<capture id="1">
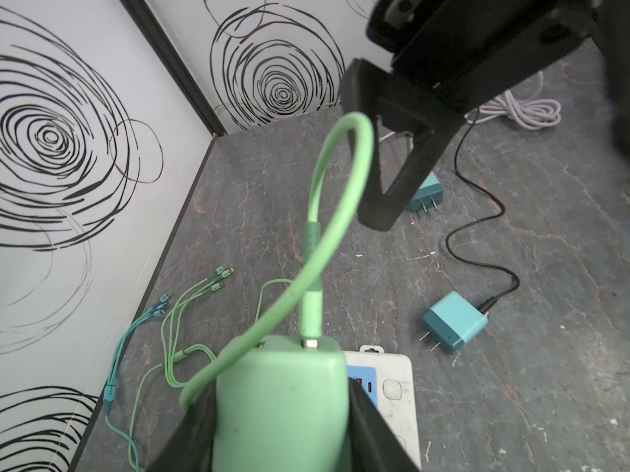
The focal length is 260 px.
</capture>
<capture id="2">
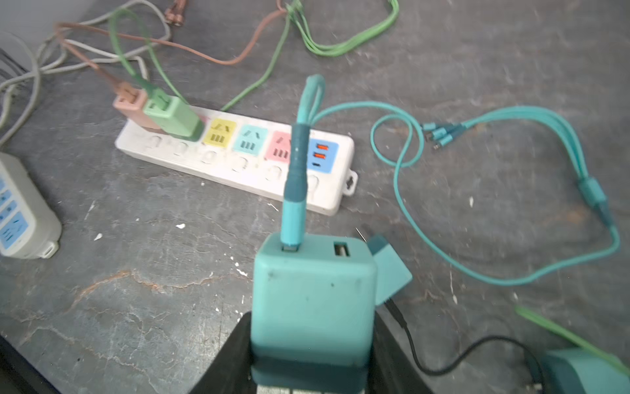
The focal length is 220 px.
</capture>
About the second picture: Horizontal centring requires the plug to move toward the right.
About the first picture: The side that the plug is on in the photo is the right.
